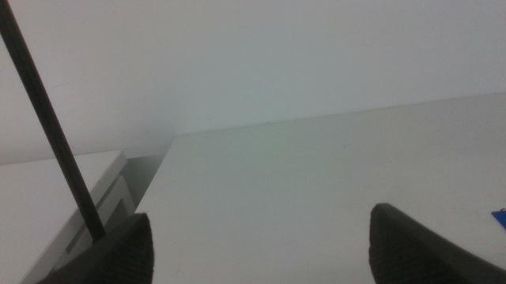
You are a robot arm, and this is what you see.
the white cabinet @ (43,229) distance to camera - 446 mm.
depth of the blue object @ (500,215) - 352 mm.
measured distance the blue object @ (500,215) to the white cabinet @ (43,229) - 513 mm.
